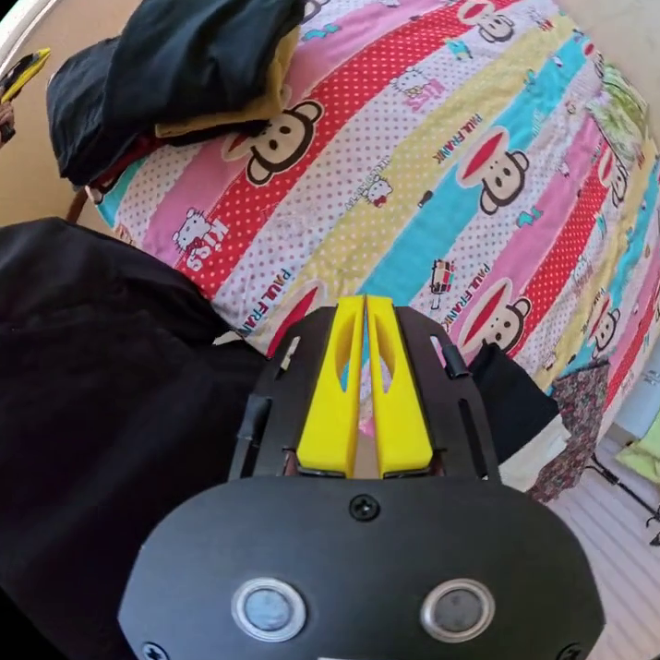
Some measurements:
point (515, 479)-point (406, 130) closer to camera = Point (406, 130)
point (417, 112) z distance from camera = 38.2 centimetres
distance from camera to point (277, 255) = 46.5 centimetres
estimated 3D distance, point (515, 479) to point (302, 257) = 79.5 centimetres
spatial distance point (370, 103) to point (263, 115) = 21.3 centimetres
